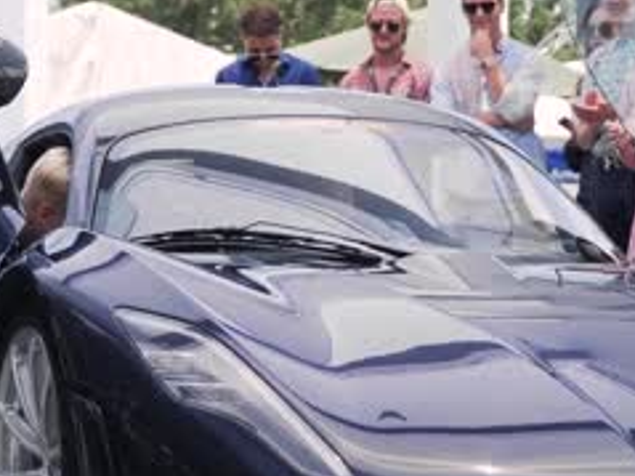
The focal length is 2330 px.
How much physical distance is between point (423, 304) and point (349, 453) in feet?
2.55

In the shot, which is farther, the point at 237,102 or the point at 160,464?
the point at 237,102

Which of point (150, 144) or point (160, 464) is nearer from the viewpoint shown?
point (160, 464)

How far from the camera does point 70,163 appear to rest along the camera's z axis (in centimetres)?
635

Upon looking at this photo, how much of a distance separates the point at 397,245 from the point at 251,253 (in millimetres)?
381

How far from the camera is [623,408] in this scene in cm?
475

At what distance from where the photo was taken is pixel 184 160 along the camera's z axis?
599 centimetres

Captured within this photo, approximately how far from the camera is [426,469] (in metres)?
4.48

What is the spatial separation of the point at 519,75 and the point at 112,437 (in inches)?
188

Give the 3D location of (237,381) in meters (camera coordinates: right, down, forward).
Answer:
(-0.16, 0.29, 4.74)

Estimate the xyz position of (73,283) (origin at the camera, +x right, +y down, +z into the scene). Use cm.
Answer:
(-55, 10, 527)

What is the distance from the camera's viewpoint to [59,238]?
5.65 m

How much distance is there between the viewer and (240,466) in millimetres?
4560

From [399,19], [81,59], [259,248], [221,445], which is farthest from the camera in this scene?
[81,59]

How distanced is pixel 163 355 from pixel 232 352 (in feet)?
0.47

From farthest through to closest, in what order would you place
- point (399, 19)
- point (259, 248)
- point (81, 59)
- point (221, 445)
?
1. point (81, 59)
2. point (399, 19)
3. point (259, 248)
4. point (221, 445)

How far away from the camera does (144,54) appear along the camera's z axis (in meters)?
24.5

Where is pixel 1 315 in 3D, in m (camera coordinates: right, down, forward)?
(-0.77, 0.19, 5.67)

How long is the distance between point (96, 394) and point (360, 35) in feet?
91.5

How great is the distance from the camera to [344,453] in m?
4.52

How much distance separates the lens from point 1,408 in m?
5.67

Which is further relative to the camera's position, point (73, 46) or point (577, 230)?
point (73, 46)

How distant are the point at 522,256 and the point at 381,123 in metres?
0.69
